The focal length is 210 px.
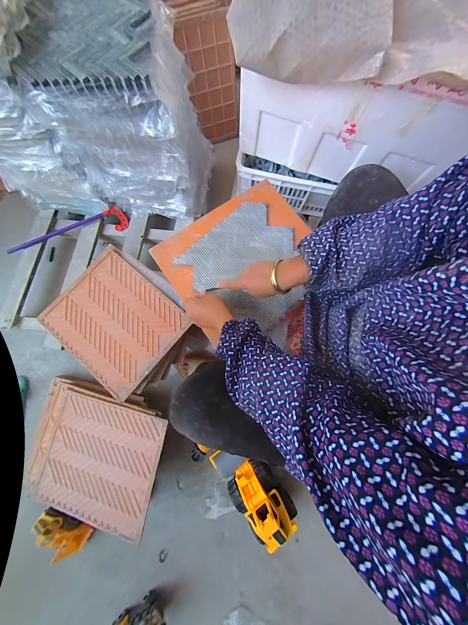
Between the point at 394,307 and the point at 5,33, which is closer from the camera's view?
the point at 394,307

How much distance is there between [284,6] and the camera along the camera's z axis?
0.322 metres

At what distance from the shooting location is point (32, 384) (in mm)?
662

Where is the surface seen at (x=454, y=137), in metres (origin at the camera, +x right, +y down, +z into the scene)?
(0.432, -0.343, 0.403)

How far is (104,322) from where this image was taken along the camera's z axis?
1.862 feet

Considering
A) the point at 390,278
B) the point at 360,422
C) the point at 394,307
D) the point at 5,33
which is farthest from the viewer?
the point at 5,33

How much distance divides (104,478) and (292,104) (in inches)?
38.32

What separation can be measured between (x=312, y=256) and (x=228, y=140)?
0.838m

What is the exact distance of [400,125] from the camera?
0.414 meters

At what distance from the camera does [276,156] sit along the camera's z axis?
57.4 centimetres

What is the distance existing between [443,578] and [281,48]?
0.621m

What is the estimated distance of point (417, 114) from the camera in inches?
15.33

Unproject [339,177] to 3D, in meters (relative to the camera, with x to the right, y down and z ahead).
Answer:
(0.288, -0.368, 0.562)

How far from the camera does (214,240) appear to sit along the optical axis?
48.3cm

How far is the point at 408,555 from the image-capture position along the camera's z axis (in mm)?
111

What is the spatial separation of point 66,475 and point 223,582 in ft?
1.551

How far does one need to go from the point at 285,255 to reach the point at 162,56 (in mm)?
474

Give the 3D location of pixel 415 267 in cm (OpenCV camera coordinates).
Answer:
(24.2, -6.0, 27.4)

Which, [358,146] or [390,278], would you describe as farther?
[358,146]

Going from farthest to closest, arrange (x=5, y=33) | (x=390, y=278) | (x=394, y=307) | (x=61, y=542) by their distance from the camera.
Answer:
(x=61, y=542) → (x=5, y=33) → (x=390, y=278) → (x=394, y=307)

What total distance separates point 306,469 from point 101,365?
55.3 cm

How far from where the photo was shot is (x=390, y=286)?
0.224 meters

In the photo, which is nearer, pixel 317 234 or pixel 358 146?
pixel 317 234
